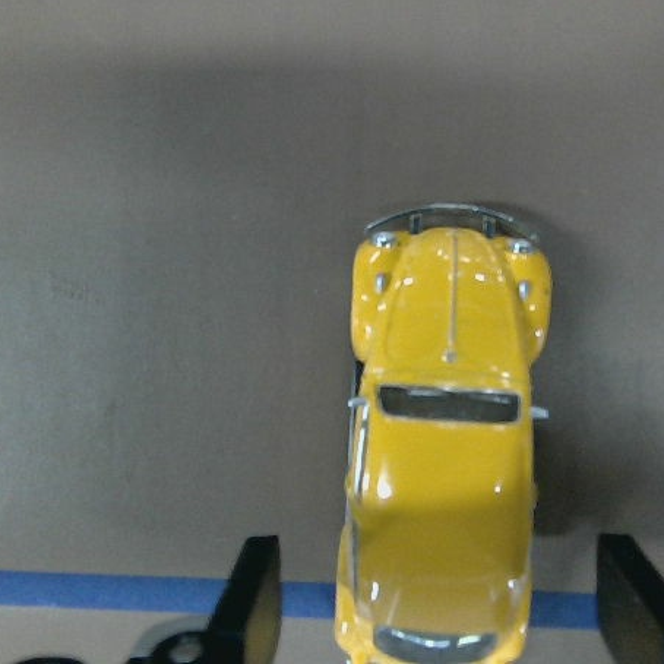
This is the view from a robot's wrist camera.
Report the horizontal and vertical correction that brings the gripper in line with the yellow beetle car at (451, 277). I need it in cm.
0.1 cm to the right and 6.7 cm up
